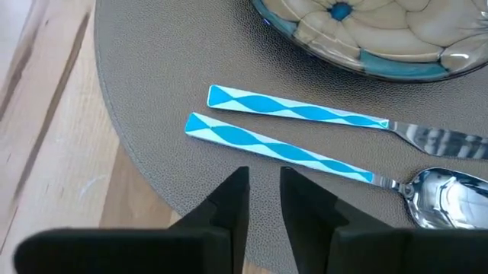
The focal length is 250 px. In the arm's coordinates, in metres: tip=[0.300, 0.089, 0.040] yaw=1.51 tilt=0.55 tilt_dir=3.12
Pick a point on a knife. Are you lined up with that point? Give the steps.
Knife: at (296, 110)
Where the gripper would land: (261, 180)
Error right in the picture ≈ 0.024 m
Error up in the picture ≈ 0.047 m
Picture right, in the arm's axes = (cos(yaw), sin(yaw)) = (cos(1.51), sin(1.51)) = (0.061, 0.998)
Picture up, in the arm's axes = (-sin(yaw), cos(yaw)) = (-0.998, 0.061)
Move = error right × picture right + error up × picture up = 0.024 × (0.061, 0.998) + 0.047 × (-0.998, 0.061) = (-0.045, 0.027) m
Goal = tip + move = (0.300, 0.089) + (-0.045, 0.027) = (0.255, 0.116) m
Length of the move = √((-0.045)² + 0.027²) = 0.052 m
Lined up (within 0.02 m)? 0.052 ≥ 0.02, so no
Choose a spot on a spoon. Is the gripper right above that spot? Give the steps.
Spoon: at (282, 148)
Where the gripper would land: (261, 180)
Error right in the picture ≈ 0.014 m
Error up in the picture ≈ 0.021 m
Picture right, in the arm's axes = (cos(yaw), sin(yaw)) = (cos(1.51), sin(1.51)) = (0.061, 0.998)
Picture up, in the arm's axes = (-sin(yaw), cos(yaw)) = (-0.998, 0.061)
Move = error right × picture right + error up × picture up = 0.014 × (0.061, 0.998) + 0.021 × (-0.998, 0.061) = (-0.020, 0.015) m
Goal = tip + move = (0.300, 0.089) + (-0.020, 0.015) = (0.280, 0.104) m
Length of the move = √((-0.020)² + 0.015²) = 0.025 m
Lined up (within 0.02 m)? 0.025 ≥ 0.02, so no
